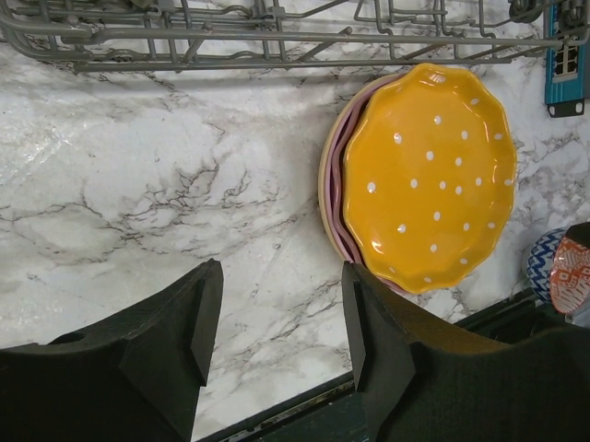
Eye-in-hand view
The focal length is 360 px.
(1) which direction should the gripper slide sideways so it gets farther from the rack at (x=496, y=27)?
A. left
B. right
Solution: A.
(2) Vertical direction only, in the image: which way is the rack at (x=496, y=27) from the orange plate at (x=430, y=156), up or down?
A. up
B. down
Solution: A.
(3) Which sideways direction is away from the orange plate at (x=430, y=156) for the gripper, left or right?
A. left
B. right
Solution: A.
